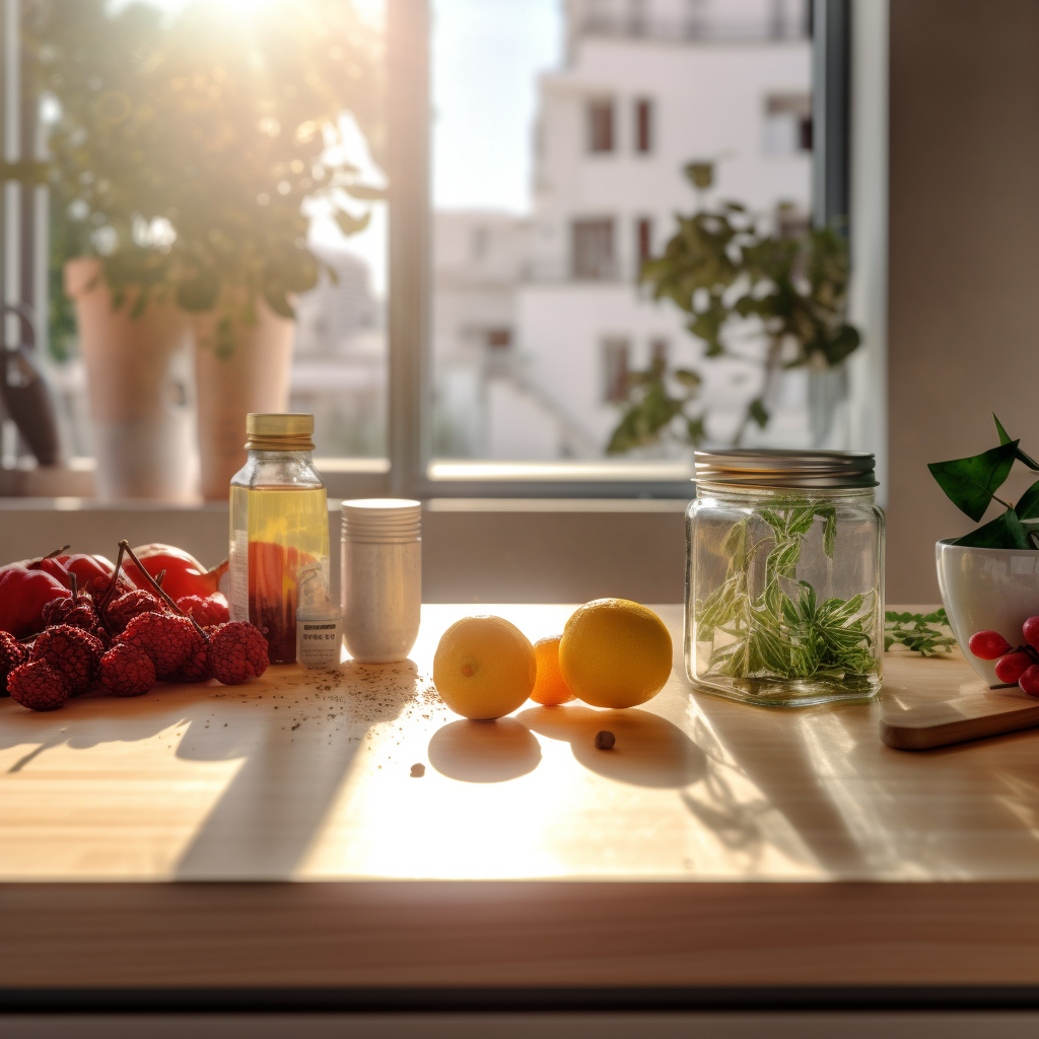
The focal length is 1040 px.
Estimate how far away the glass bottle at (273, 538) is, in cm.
91.3
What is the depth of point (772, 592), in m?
0.781
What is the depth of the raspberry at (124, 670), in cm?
80.7
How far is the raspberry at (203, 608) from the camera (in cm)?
93.4
